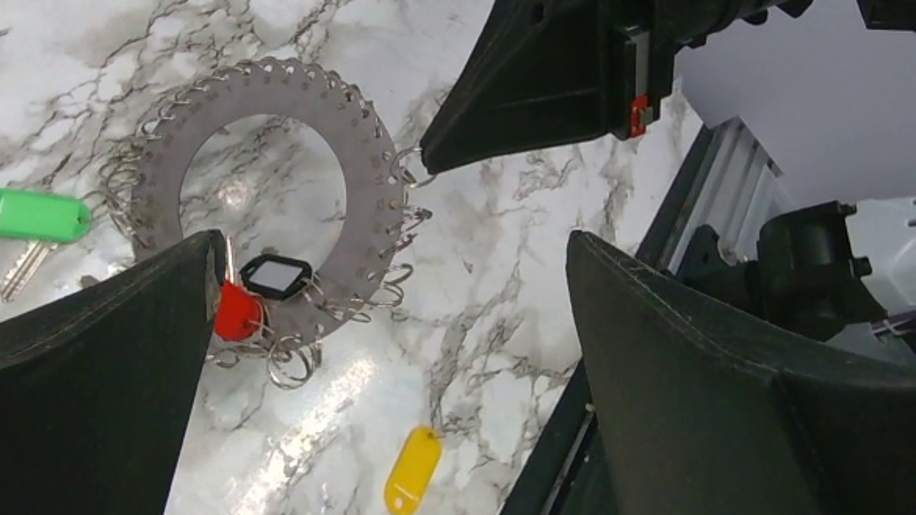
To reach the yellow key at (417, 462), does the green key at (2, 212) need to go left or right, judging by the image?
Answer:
right
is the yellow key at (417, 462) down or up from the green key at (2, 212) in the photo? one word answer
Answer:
down
